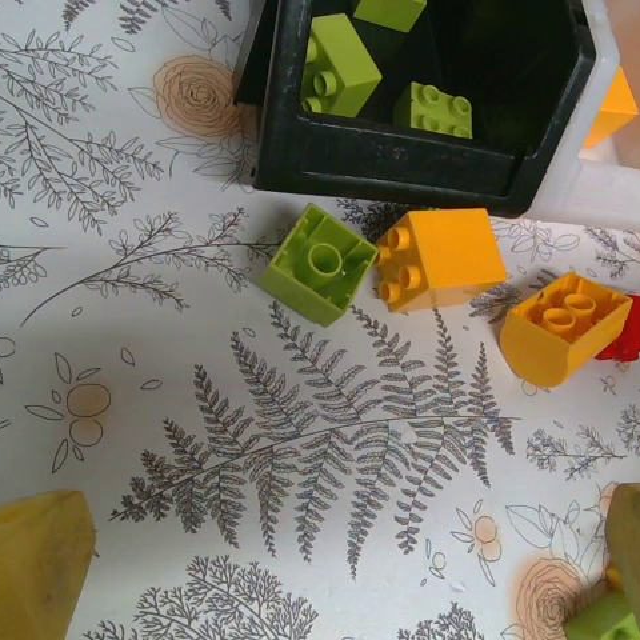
<question>Facing the same way as the lens, would the black plastic bin at [519, 56] be off to your right or left?
(A) right
(B) left</question>
<answer>A</answer>
<question>Suppose a robot labels objects in order along a horizontal pass, and the lime green plastic brick at [315, 274] gets an earlier label than the square orange-yellow plastic brick at [439, 259]. Did it start at the right or left?
(A) left
(B) right</question>
<answer>A</answer>
<question>Which way should the camera pan to push the square orange-yellow plastic brick at [439, 259] further from the centre of the view, right or left?
(A) right
(B) left</question>
<answer>B</answer>
